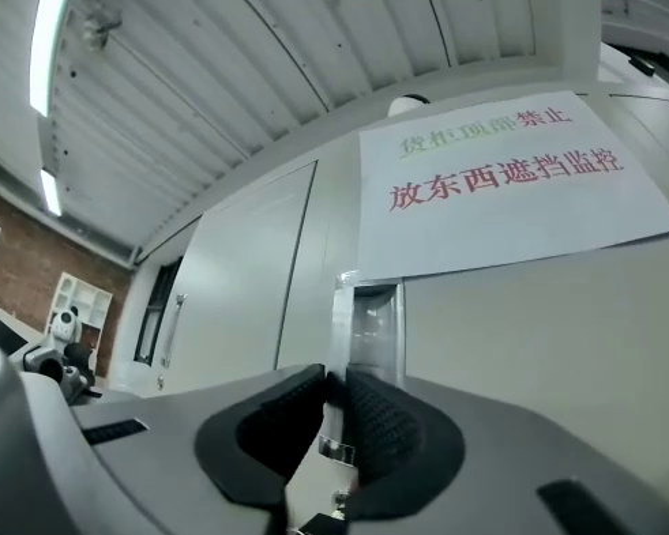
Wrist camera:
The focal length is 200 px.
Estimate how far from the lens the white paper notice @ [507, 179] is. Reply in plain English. It's 101 mm away.
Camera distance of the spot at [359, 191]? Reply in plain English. I'd say 161 mm.
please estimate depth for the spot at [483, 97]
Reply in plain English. Somewhere near 134 mm.
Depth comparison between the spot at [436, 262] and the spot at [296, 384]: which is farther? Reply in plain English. The spot at [436, 262] is the farther one.
